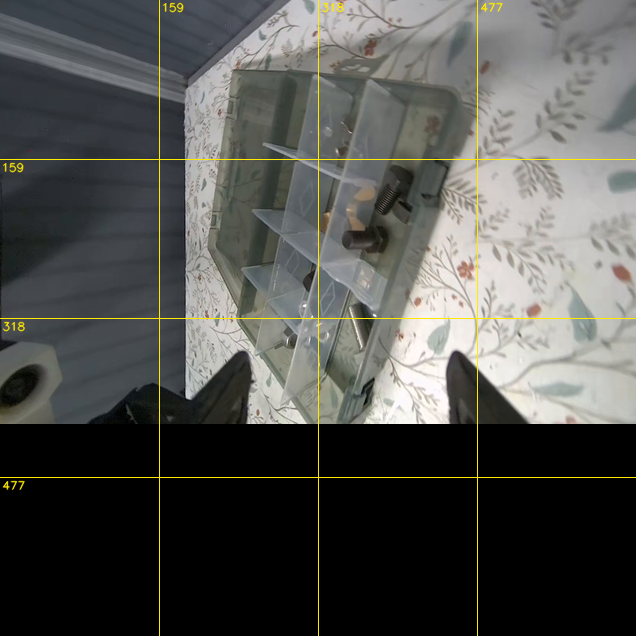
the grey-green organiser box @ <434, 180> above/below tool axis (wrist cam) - up 1.0 in
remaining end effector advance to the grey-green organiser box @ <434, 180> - 4.2 in
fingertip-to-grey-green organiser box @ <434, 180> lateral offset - right 2.4 in
